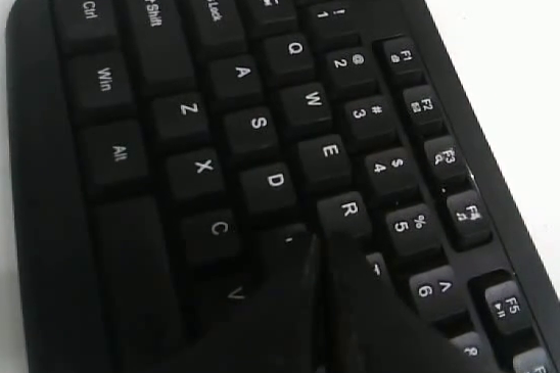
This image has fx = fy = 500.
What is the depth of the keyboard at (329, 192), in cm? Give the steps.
Real size ~ 14.6 cm
Edge pixels: (14, 217), (502, 179)
Apparent size = sqrt((502 - 14)**2 + (217 - 179)**2) = 489 px
Depth = focal length * real size / apparent size = 500 * 14.6 / 489 = 14.9 cm
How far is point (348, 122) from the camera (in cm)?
15.9
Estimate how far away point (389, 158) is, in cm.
15.6
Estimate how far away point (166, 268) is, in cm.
13.4
